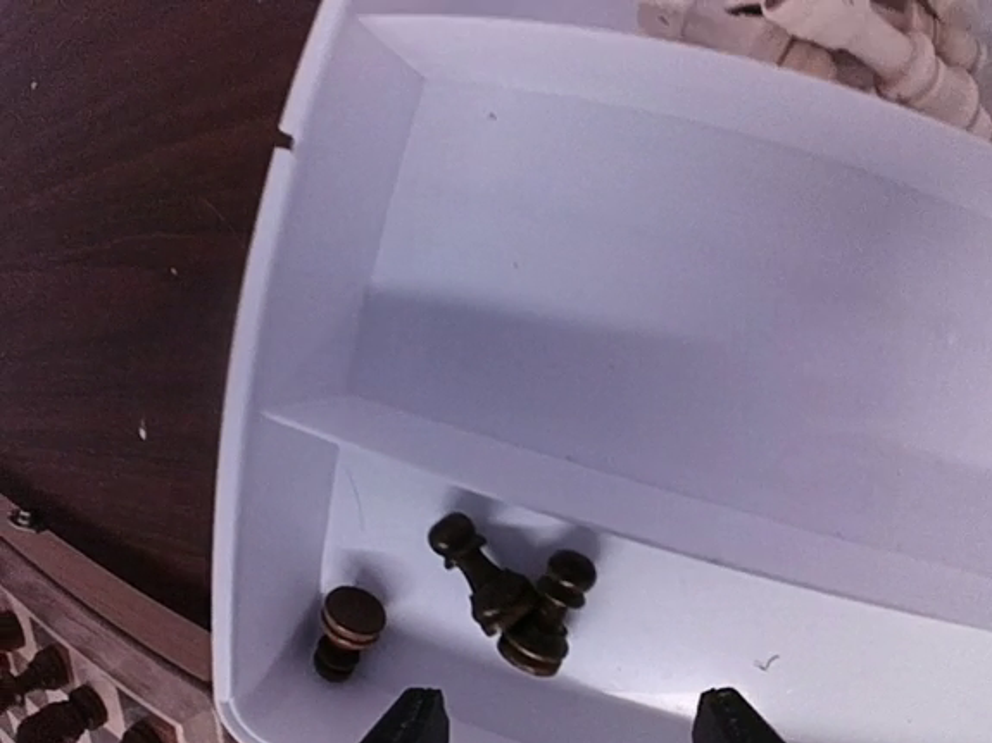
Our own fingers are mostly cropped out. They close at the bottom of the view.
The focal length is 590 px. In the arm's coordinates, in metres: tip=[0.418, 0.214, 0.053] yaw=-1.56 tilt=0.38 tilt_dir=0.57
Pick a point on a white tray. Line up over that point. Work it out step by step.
White tray: at (715, 323)
Where the gripper would land: (604, 628)
Error right in the image ≈ 0.024 m
Error up in the image ≈ 0.069 m
Image right, in the arm's axes = (cos(yaw), sin(yaw)) = (cos(-1.56), sin(-1.56)) = (0.011, -1.000)
Image up, in the arm's axes = (-sin(yaw), cos(yaw)) = (1.000, 0.011)
Move = error right × image right + error up × image up = 0.024 × (0.011, -1.000) + 0.069 × (1.000, 0.011) = (0.069, -0.023) m
New position = tip + move = (0.418, 0.214) + (0.069, -0.023) = (0.487, 0.191) m
Length of the move = √(0.069² + (-0.023)²) = 0.073 m
Lined up to begin with (within 0.02 m)? 0.073 ≥ 0.02, so no
